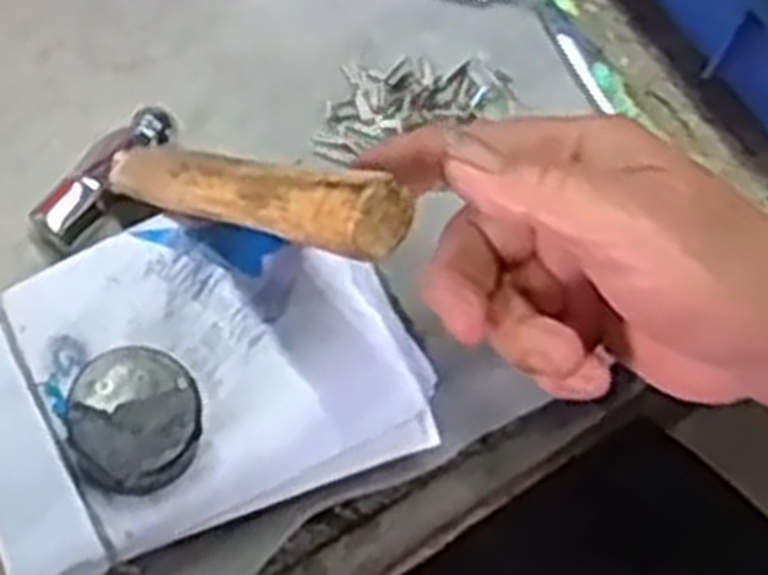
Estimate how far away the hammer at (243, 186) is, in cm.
40.4
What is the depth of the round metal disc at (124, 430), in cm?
38.0
